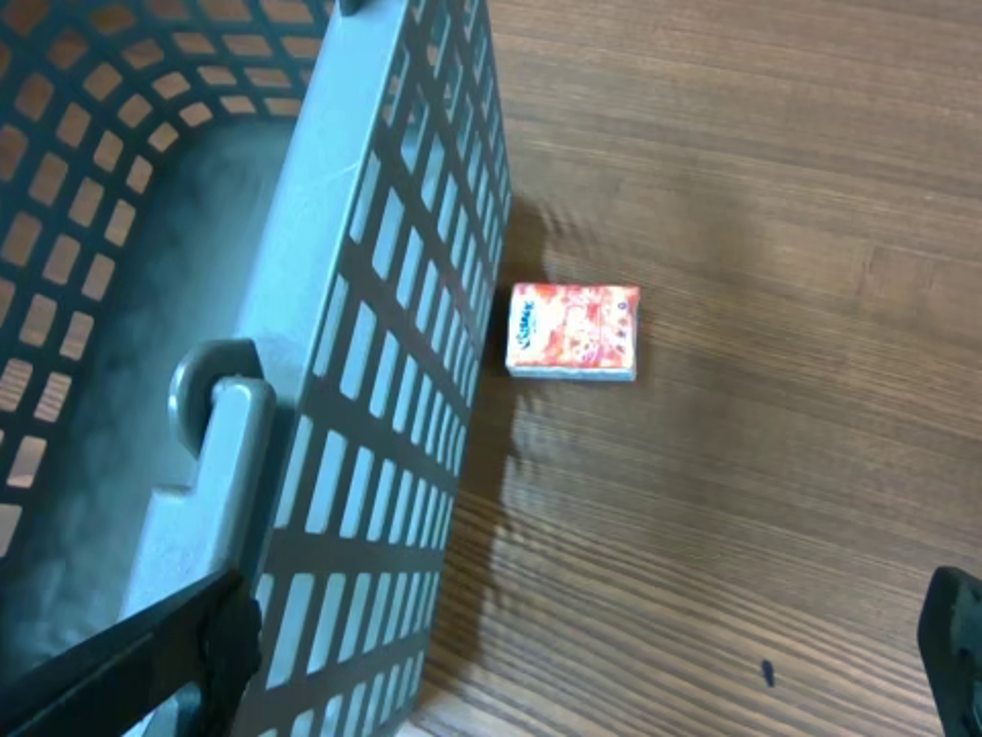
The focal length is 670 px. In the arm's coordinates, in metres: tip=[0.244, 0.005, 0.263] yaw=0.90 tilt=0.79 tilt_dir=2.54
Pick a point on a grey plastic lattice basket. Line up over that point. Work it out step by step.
Grey plastic lattice basket: at (168, 222)
Going straight down, the gripper lands at: (625, 599)
Offset right in the picture ≈ -0.283 m
Offset up in the picture ≈ 0.221 m
Picture right, in the arm's axes = (cos(yaw), sin(yaw)) = (cos(0.90), sin(0.90)) = (0.622, 0.783)
Picture up, in the arm's axes = (-sin(yaw), cos(yaw)) = (-0.783, 0.622)
Move = offset right × picture right + offset up × picture up = -0.283 × (0.622, 0.783) + 0.221 × (-0.783, 0.622) = (-0.349, -0.084) m
New position = tip + move = (0.244, 0.005) + (-0.349, -0.084) = (-0.105, -0.079) m
Distance to move = √((-0.349)² + (-0.084)²) = 0.359 m
Already lined up (within 0.02 m)? 0.359 ≥ 0.02, so no
